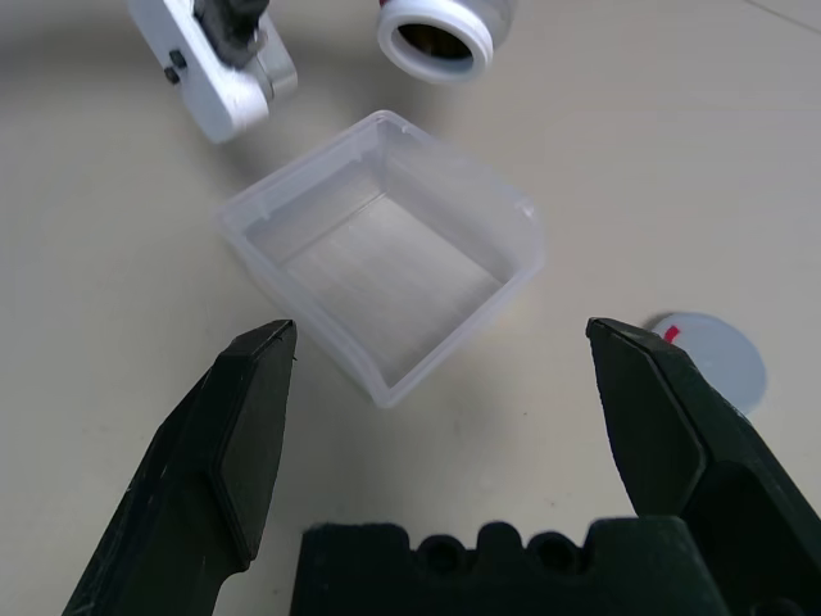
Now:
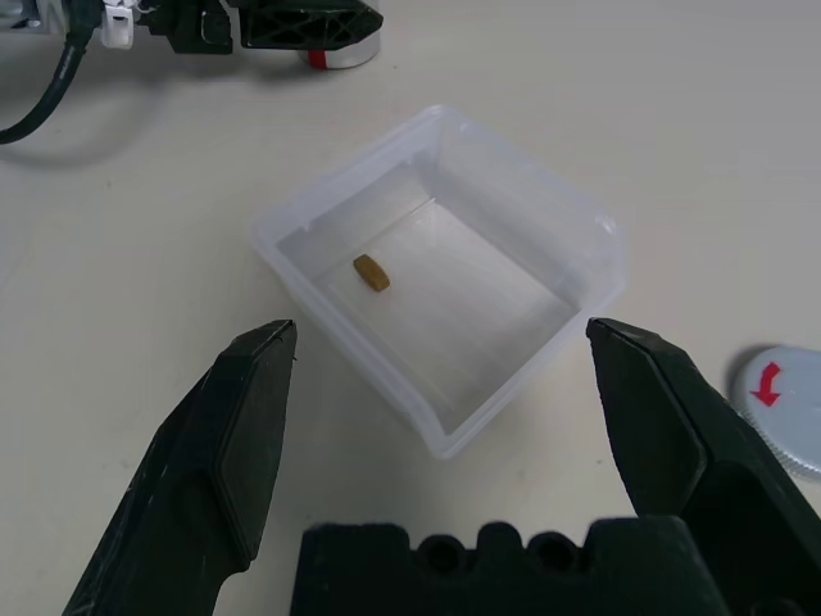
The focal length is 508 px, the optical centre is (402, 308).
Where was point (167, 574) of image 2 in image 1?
on the gripper
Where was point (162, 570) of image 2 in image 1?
on the gripper
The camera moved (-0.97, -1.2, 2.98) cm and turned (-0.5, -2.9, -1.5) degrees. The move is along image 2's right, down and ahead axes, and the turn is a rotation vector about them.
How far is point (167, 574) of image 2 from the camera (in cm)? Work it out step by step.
Same point in image 1: it moves with the camera, so can't triangulate
Depth by eye: about 7.1 cm
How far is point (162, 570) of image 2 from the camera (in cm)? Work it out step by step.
Same point in image 1: it moves with the camera, so can't triangulate
Depth by eye: about 7.0 cm
